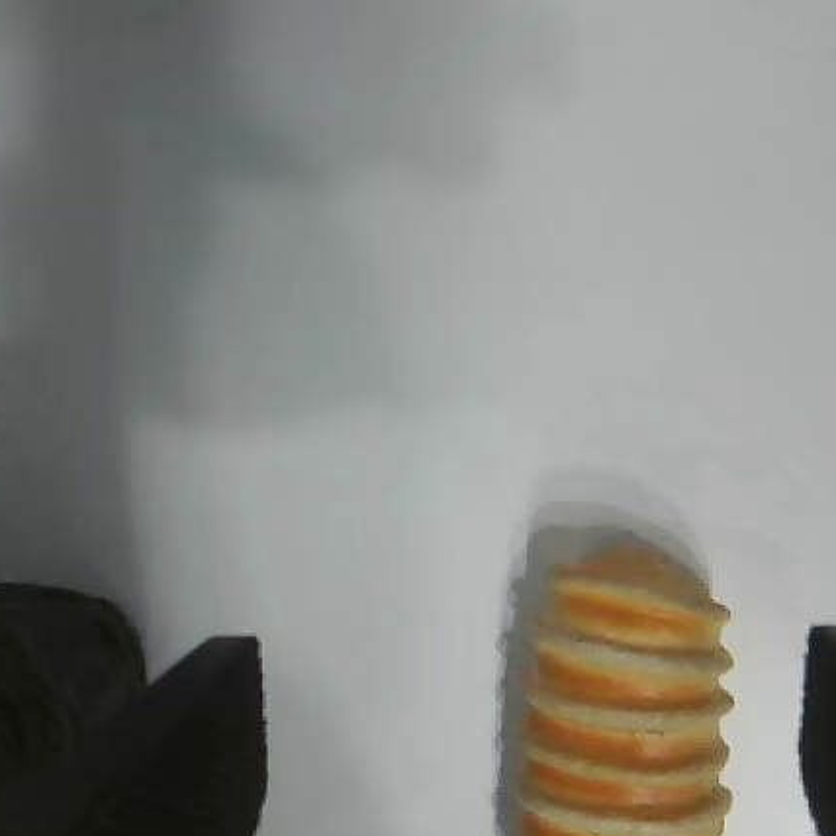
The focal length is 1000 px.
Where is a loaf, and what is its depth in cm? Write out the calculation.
Pixel: (627, 754)
Endpoints: (525, 738), (725, 746)
Apparent size = √((725 − 525)² + (746 − 738)²) = 200 px
Real size ≈ 5.5 cm
Depth = focal length × real size / apparent size = 1000 × 5.5 / 200 = 27.5 cm
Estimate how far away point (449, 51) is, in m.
0.28
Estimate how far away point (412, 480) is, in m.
0.29
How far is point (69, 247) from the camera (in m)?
0.29
